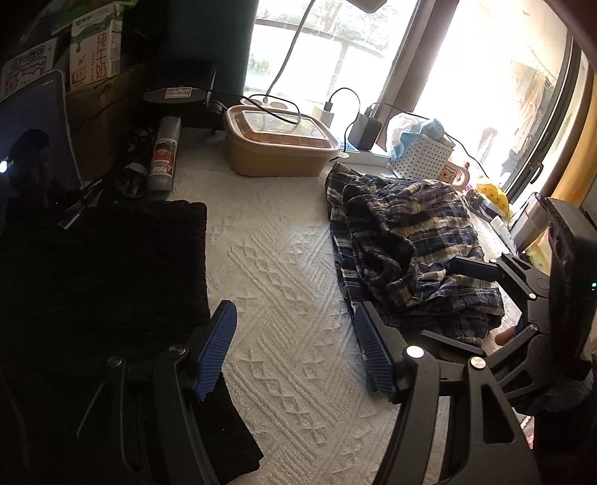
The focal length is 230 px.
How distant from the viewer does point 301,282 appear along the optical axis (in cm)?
21.2

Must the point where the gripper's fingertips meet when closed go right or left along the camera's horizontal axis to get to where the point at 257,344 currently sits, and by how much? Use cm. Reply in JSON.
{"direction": "left", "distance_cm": 2.9}

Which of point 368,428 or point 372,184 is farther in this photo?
point 372,184

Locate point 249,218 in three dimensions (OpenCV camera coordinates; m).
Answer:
(-0.051, -0.031, 0.248)

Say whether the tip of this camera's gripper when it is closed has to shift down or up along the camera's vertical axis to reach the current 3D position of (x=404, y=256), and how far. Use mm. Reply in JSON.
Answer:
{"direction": "up", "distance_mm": 26}

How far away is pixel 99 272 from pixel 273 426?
173mm

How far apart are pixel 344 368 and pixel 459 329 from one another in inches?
5.04

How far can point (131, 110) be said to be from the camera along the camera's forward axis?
0.20m

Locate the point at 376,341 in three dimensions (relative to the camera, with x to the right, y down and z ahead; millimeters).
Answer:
(33, 38, 84)

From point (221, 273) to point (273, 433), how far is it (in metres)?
0.14

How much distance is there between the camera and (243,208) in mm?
255

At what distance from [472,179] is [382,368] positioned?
67.8 cm

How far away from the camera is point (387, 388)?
6.5cm

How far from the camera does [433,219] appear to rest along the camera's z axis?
24.0cm

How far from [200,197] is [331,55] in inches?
74.48

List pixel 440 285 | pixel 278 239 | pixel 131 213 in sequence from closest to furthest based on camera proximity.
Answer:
1. pixel 131 213
2. pixel 440 285
3. pixel 278 239

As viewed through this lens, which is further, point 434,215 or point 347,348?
point 434,215

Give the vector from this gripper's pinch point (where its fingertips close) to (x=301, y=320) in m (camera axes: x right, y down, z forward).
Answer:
(0.005, 0.027, 0.056)

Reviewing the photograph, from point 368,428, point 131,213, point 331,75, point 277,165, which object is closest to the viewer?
point 368,428

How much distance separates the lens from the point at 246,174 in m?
0.29

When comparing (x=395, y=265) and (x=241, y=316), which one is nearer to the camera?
(x=241, y=316)

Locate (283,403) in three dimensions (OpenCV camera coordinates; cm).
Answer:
(-0.9, 11.2, 13.7)

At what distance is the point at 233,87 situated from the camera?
0.29 m

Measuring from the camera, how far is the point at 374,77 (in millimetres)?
1523

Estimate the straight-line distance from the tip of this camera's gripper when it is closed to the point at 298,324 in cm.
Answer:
6.1

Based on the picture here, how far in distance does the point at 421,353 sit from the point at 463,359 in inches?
3.17

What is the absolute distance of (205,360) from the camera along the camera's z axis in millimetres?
74
